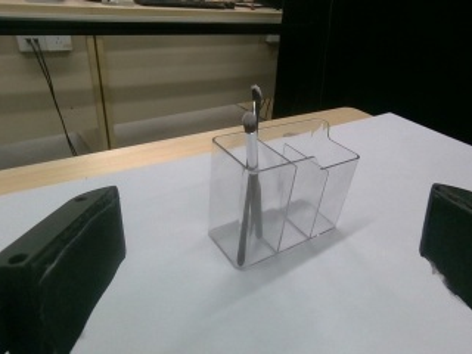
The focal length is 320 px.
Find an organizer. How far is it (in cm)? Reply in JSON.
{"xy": [295, 188], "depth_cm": 25.7}
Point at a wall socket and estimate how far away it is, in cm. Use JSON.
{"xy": [52, 43], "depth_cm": 115.0}
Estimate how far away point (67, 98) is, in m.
1.286
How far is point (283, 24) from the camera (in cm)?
129.6
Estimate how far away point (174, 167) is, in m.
0.407
